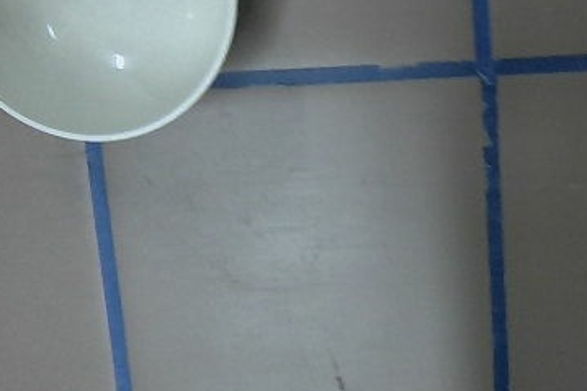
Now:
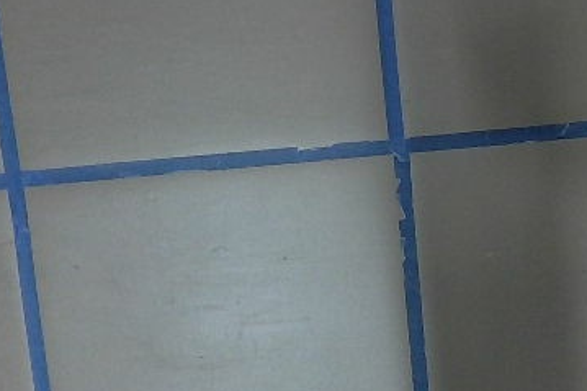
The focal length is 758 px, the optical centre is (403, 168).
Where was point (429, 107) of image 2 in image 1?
[519, 27]
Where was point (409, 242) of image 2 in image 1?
[492, 170]
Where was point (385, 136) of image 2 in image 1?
[472, 57]
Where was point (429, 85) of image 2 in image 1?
[522, 5]
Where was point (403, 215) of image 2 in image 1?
[487, 141]
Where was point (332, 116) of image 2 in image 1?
[419, 35]
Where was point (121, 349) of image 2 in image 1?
[194, 267]
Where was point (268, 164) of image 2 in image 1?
[350, 83]
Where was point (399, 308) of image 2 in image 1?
[479, 237]
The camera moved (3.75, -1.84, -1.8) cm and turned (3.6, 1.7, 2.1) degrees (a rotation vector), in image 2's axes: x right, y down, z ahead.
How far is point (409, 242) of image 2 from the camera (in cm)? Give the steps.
Match in image 1: (492, 170)
Lens distortion: small
Without the rotation = (492, 170) rotated by (-3.6, -1.7, -2.1) degrees = (470, 215)
Parallax in x = 470 − 409 = 61 px
Pixels from centre = 470 − 403 = 67 px
Depth = (focal length × move right − pixels from centre × move ahead) / parallax = (758 × 3.75 − 67 × (-1.8)) / 61 = (2842.5 − (-120.6)) / 61 = 2963.1 / 61 = 48.6 cm
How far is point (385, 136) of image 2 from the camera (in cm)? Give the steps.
Match in image 1: (472, 57)
Lens distortion: small
Without the rotation = (472, 57) rotated by (-3.6, -1.7, -2.1) degrees = (446, 103)
Parallax in x = 446 − 385 = 61 px
Pixels from centre = 446 − 403 = 43 px
Depth = (focal length × move right − pixels from centre × move ahead) / parallax = (758 × 3.75 − 43 × (-1.8)) / 61 = (2842.5 − (-77.4)) / 61 = 2919.9 / 61 = 47.9 cm
